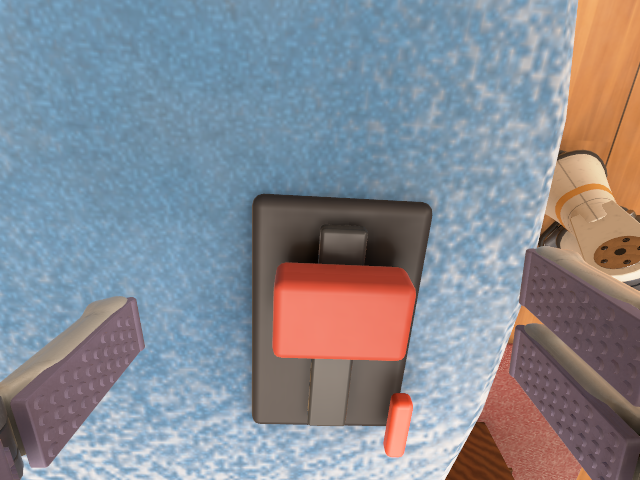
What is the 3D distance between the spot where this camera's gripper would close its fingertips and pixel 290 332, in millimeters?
35

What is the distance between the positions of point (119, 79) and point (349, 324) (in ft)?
0.427

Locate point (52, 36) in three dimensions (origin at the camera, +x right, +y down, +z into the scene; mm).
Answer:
(-99, -75, 147)

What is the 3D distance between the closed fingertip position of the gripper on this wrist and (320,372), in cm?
7.6

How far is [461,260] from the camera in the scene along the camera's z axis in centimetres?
18.9

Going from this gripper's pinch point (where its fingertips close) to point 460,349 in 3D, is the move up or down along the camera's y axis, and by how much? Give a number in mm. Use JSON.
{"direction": "down", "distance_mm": 32}

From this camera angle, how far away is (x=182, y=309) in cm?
19.3

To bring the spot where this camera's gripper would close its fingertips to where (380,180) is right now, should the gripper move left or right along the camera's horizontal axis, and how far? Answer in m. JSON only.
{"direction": "right", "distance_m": 0.024}

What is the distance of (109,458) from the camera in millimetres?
229

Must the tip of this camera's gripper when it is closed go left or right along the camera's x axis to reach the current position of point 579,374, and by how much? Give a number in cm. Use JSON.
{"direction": "right", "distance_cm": 6.4}

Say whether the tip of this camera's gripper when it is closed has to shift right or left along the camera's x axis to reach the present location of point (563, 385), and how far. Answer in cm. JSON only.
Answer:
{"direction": "right", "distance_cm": 6.0}

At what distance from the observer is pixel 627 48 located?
2.730 ft

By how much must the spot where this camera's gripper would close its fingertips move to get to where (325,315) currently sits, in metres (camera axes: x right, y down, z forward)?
(0.000, 0.005, 0.027)

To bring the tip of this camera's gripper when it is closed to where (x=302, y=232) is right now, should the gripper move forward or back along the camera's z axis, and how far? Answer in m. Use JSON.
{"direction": "forward", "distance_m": 0.046}

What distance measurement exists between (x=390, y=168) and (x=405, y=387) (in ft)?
0.398

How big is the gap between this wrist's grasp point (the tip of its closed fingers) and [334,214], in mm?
56

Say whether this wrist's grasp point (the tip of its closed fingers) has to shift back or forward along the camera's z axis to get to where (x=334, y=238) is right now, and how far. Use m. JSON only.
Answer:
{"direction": "forward", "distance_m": 0.039}

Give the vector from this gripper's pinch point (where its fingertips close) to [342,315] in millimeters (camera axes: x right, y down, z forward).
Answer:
(6, 5, 27)

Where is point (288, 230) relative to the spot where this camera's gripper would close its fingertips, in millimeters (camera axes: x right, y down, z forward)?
(-16, -29, 45)

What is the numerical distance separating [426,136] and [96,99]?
0.133 meters
